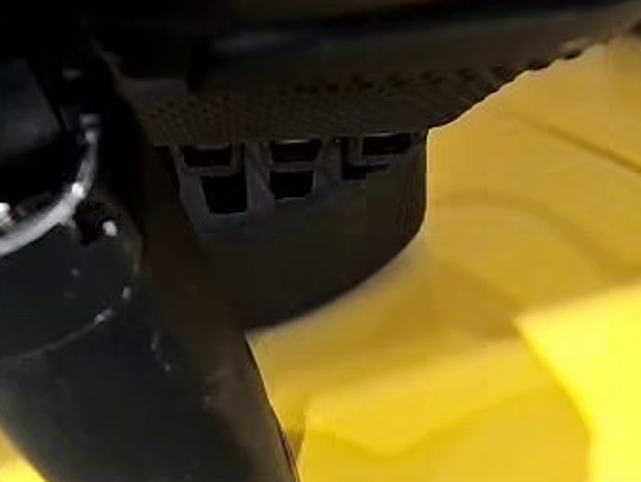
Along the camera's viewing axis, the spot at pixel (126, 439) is 0.058 meters out.
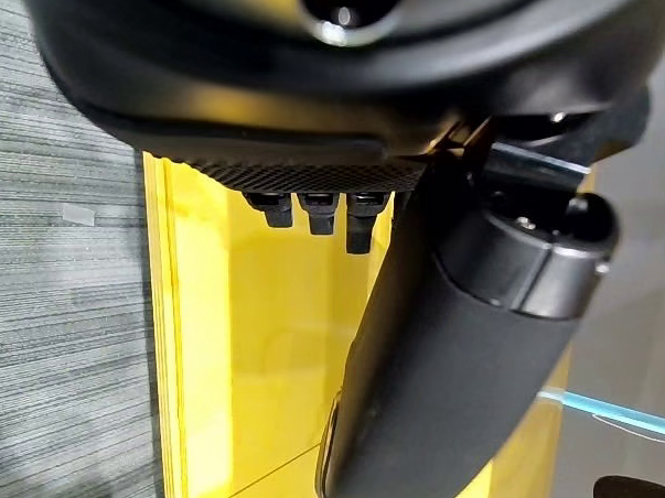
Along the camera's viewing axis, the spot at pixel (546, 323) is 0.066 meters out.
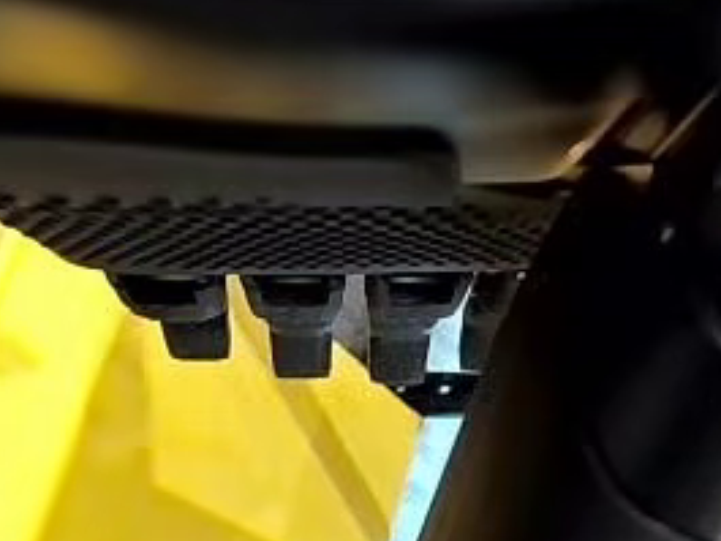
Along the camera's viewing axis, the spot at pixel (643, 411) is 0.062 meters out.
